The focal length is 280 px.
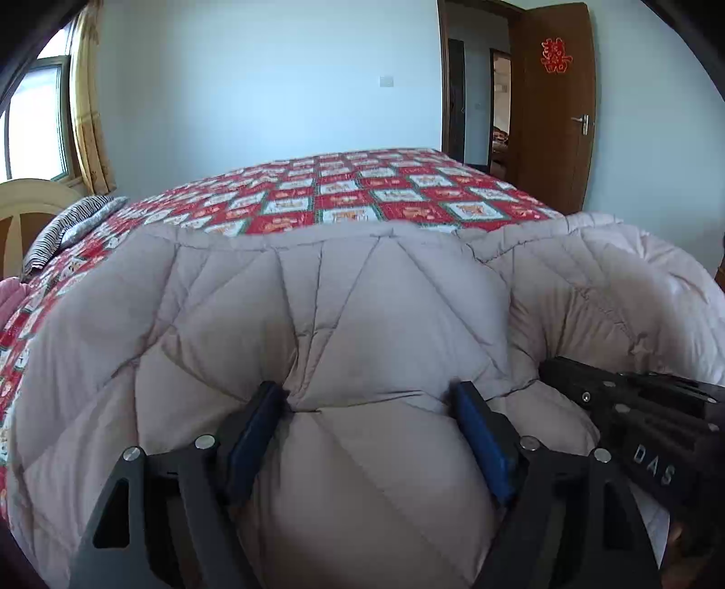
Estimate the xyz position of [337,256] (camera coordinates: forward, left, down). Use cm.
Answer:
(13.3, 1.4, -2.7)

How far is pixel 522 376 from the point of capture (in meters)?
0.118

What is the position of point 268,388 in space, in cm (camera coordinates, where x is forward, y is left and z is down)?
(9.3, 3.5, 2.7)

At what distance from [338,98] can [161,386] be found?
204.1cm

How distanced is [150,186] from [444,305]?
7.742 feet

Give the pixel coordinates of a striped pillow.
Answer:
[66,223]

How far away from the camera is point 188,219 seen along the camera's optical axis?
463mm

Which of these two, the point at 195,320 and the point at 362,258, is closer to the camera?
the point at 195,320

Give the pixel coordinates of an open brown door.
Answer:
(558,104)

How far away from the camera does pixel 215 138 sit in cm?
145.4

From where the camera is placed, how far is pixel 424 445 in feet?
0.266

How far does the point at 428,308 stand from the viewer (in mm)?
117

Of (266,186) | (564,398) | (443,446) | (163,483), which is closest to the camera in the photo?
(163,483)

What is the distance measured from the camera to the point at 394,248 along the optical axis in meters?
0.134

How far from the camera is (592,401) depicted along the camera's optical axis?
0.086 m

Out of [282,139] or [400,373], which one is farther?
[282,139]

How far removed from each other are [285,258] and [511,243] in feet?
0.453

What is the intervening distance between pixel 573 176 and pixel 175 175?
9.389 ft

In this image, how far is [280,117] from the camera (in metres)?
1.491
